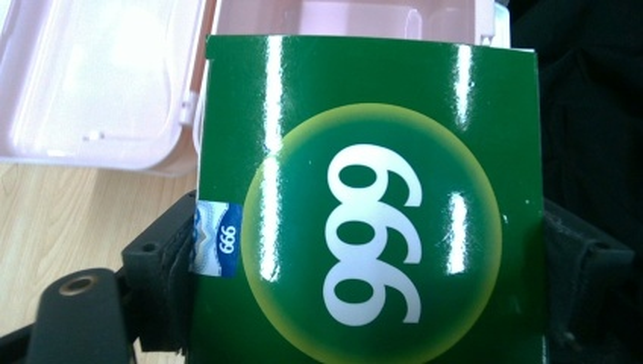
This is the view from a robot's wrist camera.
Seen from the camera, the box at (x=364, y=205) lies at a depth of 0.07m.
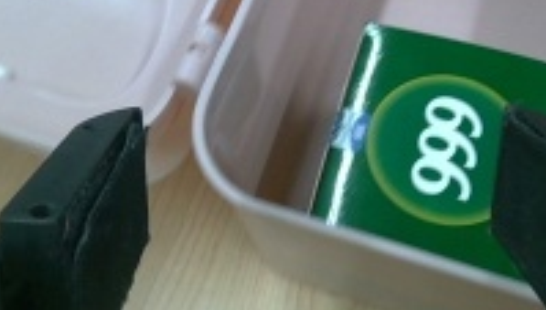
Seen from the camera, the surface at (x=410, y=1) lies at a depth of 0.38m.
